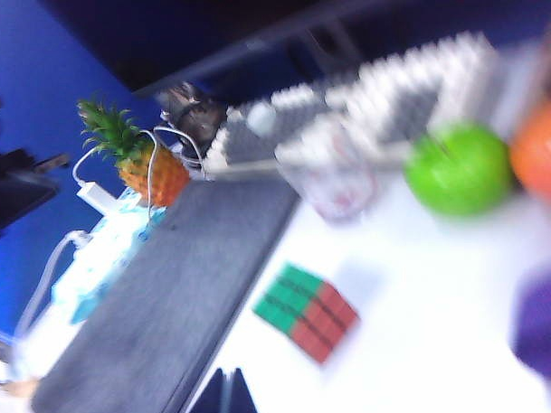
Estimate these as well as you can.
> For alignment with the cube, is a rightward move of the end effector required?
yep
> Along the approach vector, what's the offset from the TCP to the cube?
Approximately 6.9 in.
